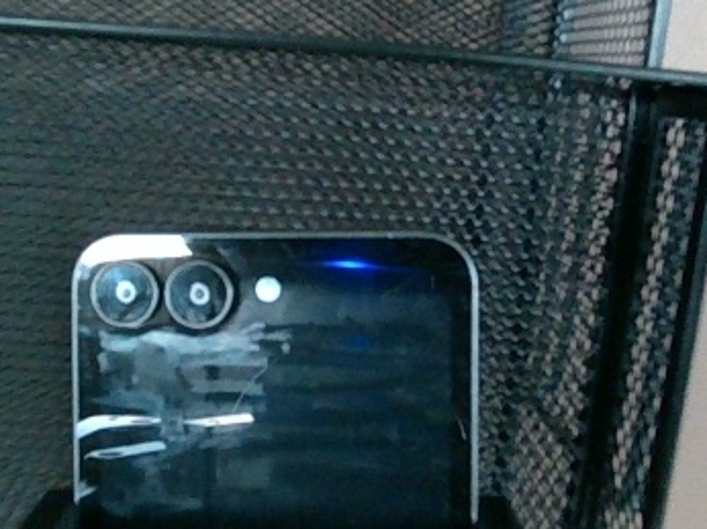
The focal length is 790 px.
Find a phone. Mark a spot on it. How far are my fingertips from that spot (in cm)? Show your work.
Where the fingertips would meet: pixel (284, 525), depth ≈ 16.4 cm
Phone: pixel (274, 387), depth ≈ 13.6 cm
Forward = object depth - fingertip depth = 13.6 - 16.4 = -2.8 cm
Right of the fingertips ≈ 0.0 cm
Down from the fingertips ≈ -3.4 cm
Total distance = √(forward² + right² + down²) = √((-2.8)² + 0.0² + (-3.4)²) = 4.4 cm
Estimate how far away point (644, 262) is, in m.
0.157
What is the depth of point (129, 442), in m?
0.137
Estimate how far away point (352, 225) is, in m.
0.278
